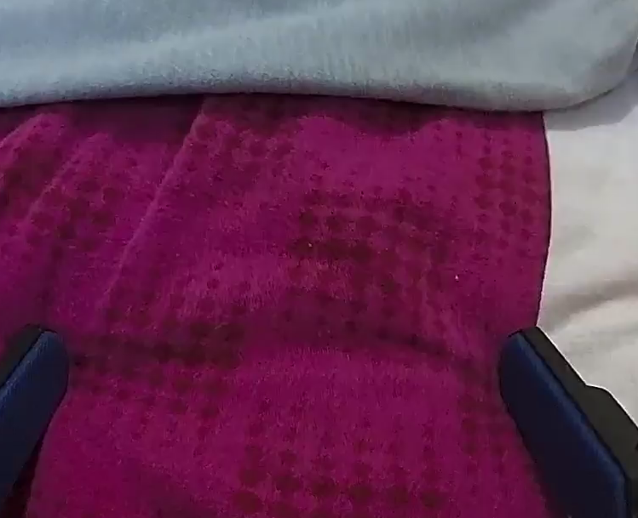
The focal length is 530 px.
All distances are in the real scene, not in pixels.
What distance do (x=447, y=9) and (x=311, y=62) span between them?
0.056 metres

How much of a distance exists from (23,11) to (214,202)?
0.377 feet

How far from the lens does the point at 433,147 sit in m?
0.148

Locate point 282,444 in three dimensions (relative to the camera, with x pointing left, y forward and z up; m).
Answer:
(0.007, 0.099, -0.037)

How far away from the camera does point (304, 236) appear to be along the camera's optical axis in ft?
0.408

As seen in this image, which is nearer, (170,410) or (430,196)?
(170,410)

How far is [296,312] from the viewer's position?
11.4 centimetres

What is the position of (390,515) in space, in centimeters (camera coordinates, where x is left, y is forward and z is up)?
(-1.4, 9.1, -4.9)

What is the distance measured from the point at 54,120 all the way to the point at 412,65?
112 millimetres

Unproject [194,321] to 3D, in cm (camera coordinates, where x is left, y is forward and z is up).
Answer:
(2.7, 11.2, -1.4)

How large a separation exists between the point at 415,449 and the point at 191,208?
77 mm

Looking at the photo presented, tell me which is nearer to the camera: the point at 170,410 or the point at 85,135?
the point at 170,410

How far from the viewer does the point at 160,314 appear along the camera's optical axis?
4.42 inches

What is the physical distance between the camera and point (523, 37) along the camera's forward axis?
0.559 feet

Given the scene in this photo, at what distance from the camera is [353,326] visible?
4.47 inches

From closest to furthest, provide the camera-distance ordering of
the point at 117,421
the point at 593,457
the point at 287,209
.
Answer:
the point at 593,457, the point at 117,421, the point at 287,209

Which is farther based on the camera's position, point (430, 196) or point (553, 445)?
point (430, 196)

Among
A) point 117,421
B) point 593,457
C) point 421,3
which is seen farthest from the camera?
point 421,3

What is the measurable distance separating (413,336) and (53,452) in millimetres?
79

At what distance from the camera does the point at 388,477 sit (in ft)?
0.314

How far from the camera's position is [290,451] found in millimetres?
98

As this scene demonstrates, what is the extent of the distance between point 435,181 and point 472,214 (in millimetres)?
14

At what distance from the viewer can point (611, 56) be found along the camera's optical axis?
0.165m
